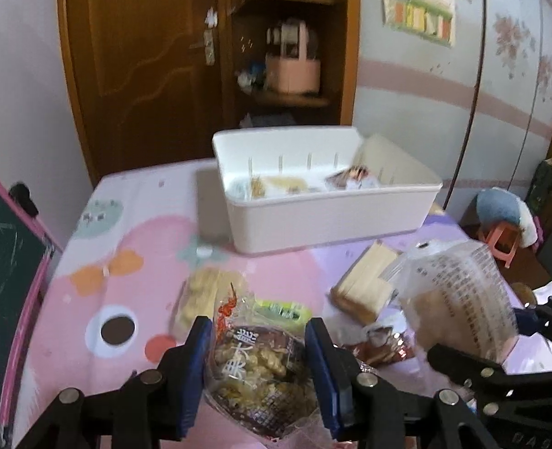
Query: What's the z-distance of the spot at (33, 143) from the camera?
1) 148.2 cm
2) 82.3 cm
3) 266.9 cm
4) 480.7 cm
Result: 2
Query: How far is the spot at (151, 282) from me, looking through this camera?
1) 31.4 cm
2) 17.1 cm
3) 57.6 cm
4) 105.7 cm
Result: 1
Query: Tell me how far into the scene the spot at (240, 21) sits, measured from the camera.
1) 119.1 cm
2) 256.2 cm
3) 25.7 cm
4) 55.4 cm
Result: 1
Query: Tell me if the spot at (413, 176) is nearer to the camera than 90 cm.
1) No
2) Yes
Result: 2
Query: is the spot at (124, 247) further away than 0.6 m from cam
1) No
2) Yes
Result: 1
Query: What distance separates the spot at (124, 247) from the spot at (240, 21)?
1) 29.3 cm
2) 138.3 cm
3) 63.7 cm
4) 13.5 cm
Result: 2
